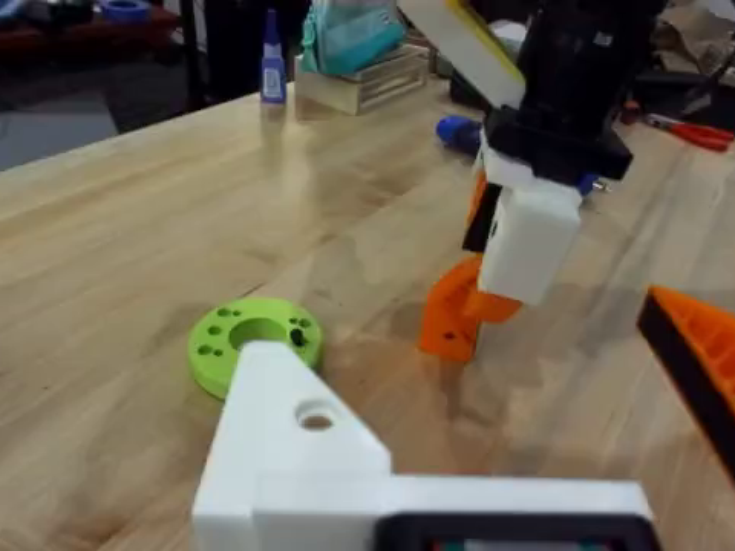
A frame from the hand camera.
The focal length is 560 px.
Input: Is pixel [623, 170] or pixel [718, 267] the nearer one?
Output: pixel [623, 170]
Input: Can you tell me whether pixel [351, 492] or pixel [392, 361] is closer to the camera?
Output: pixel [351, 492]
Input: Need the closer of pixel [13, 144] and pixel [646, 169] to the camera.
Output: pixel [646, 169]
Input: Along the viewing direction, how far away is pixel [84, 127]? Roughly is fine. Don't use digits.
Output: one thousand four hundred seventy-eight millimetres
